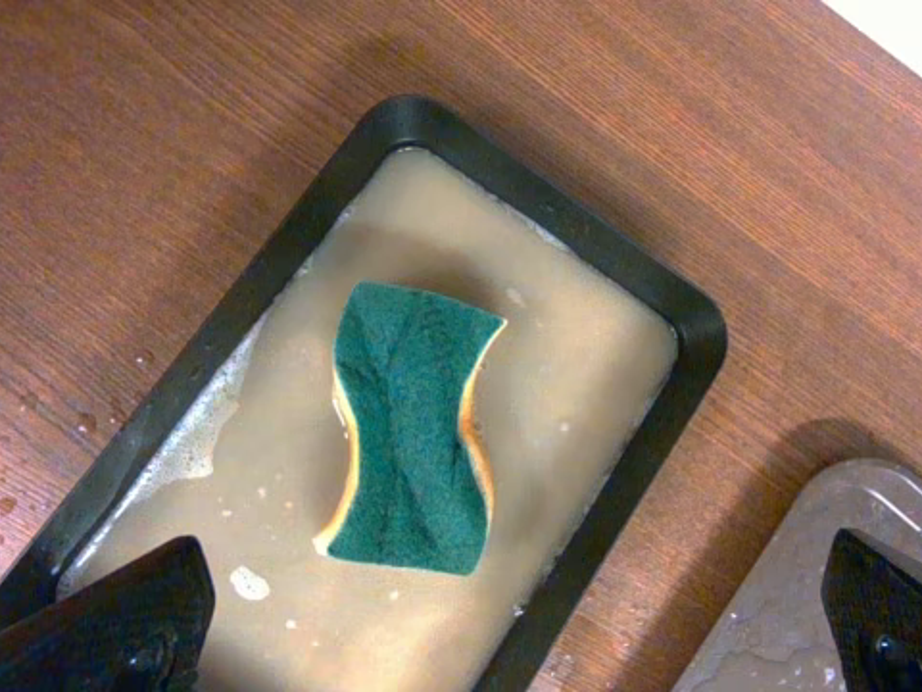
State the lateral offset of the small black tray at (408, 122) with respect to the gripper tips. Left: 51 millimetres.
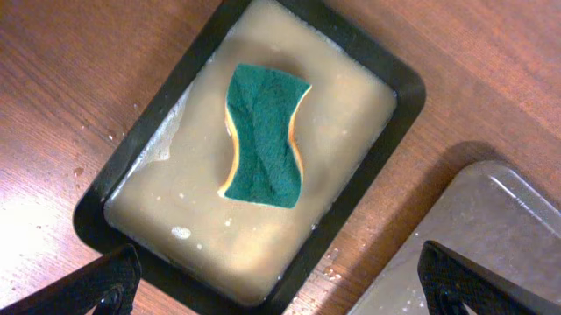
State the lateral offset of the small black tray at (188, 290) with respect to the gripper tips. Left: 81 millimetres.
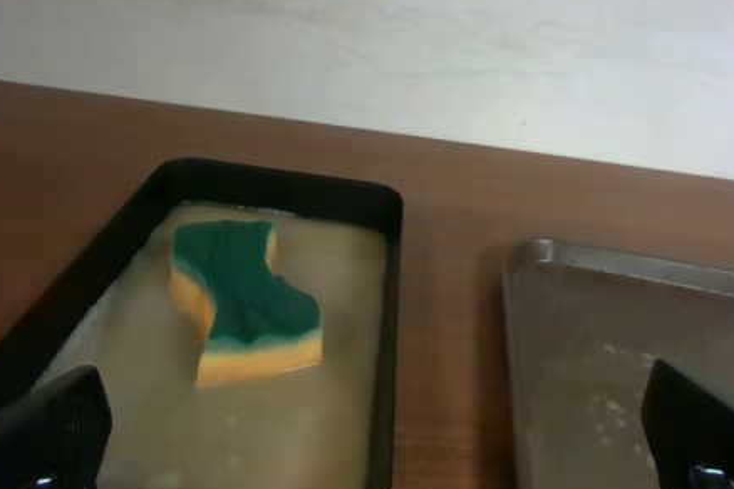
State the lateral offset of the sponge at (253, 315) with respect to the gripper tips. Left: 69 millimetres.
